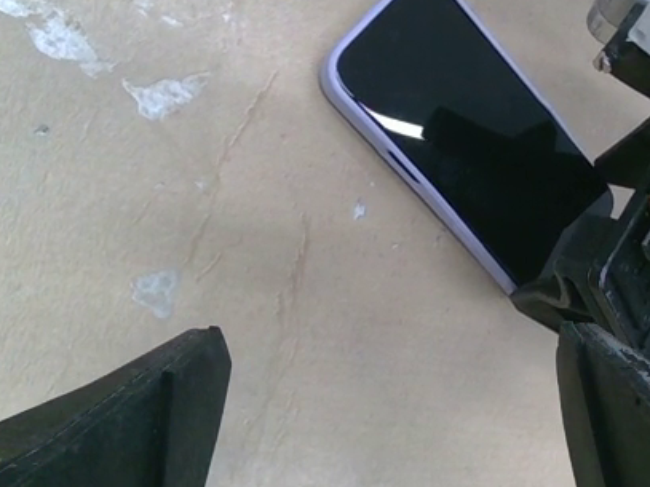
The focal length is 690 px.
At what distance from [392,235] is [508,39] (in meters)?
0.11

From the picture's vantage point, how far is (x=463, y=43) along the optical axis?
0.29 metres

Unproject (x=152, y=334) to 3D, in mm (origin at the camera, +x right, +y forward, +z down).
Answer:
(-60, 257, 32)

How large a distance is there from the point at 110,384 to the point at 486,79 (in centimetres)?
23.0

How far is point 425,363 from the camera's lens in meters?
0.30

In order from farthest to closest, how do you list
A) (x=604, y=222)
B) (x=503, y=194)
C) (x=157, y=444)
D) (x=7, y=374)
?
(x=503, y=194) > (x=7, y=374) > (x=604, y=222) > (x=157, y=444)

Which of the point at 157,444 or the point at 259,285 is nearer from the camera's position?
the point at 157,444

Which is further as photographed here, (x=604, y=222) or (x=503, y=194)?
(x=503, y=194)

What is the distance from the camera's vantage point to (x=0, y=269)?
9.38 inches

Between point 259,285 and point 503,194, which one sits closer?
point 259,285

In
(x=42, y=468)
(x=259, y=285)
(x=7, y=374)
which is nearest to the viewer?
(x=42, y=468)

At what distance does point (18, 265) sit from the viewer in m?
0.24

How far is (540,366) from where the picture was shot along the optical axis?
12.80 inches

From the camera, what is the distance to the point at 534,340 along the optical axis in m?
0.32

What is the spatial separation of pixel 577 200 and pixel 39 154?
0.23 metres

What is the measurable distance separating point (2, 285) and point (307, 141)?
0.383ft

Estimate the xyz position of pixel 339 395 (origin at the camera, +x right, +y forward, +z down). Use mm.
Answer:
(7, 285, 62)

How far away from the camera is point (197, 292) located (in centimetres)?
26.2

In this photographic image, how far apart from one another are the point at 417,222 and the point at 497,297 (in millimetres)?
56

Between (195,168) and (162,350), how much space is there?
0.14m

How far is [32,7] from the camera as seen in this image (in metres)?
0.24

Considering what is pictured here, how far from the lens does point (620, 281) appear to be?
18.9cm

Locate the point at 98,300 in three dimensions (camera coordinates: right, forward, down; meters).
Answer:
(-0.076, 0.250, 0.019)
